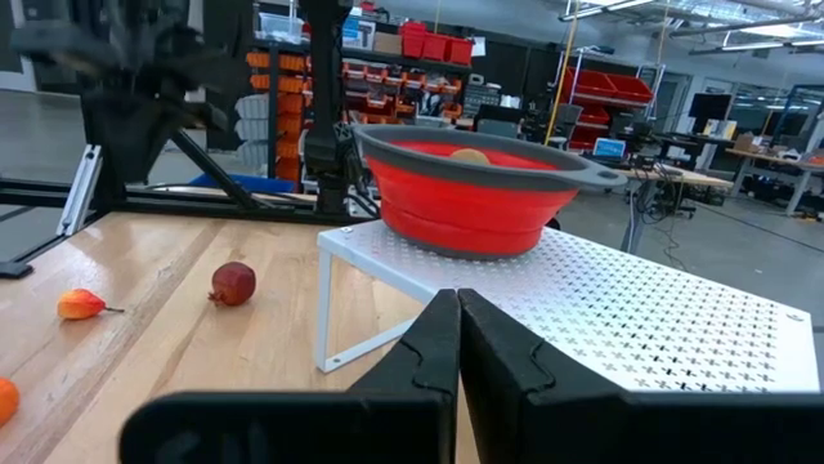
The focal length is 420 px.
Input: Hey, how wide's the fruit seen at 233,277?
A. 270 millimeters
B. 43 millimeters
C. 80 millimeters
D. 147 millimeters
Output: B. 43 millimeters
Input: How far back from the lens is the fruit seen at 233,277?
A. 107 millimeters
B. 459 millimeters
C. 222 millimeters
D. 52 millimeters
Output: B. 459 millimeters
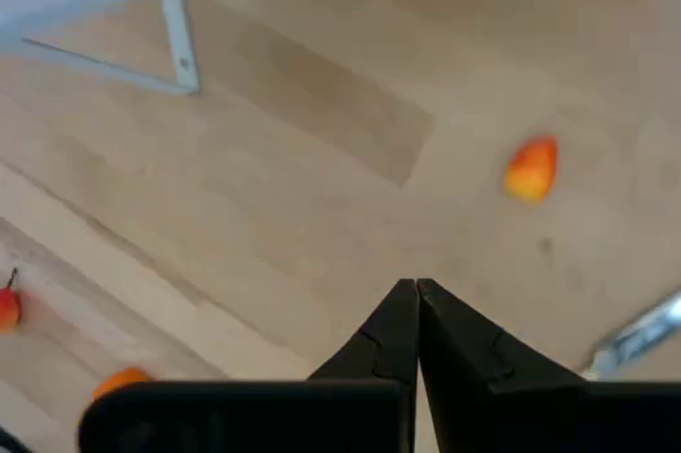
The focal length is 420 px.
Input: Hey, how wide's the small orange fruit seen at 532,166?
A. 40 millimeters
B. 23 millimeters
Output: B. 23 millimeters
Input: How far back from the lens is the small orange fruit seen at 532,166?
A. 357 millimeters
B. 968 millimeters
C. 588 millimeters
D. 217 millimeters
Output: D. 217 millimeters
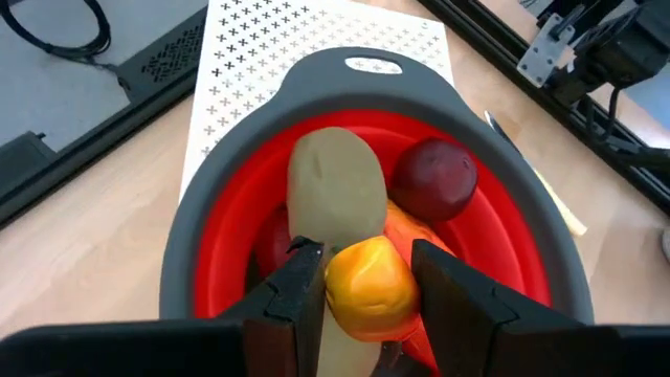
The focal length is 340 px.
Input: Hey, how wide's the small red-orange pear-shaped toy fruit seen at 373,297?
A. 13 millimeters
B. 24 millimeters
C. 45 millimeters
Output: B. 24 millimeters
Input: How far back from the lens is the small red-orange pear-shaped toy fruit seen at 373,297?
A. 169 millimeters
B. 86 millimeters
C. 331 millimeters
Output: B. 86 millimeters
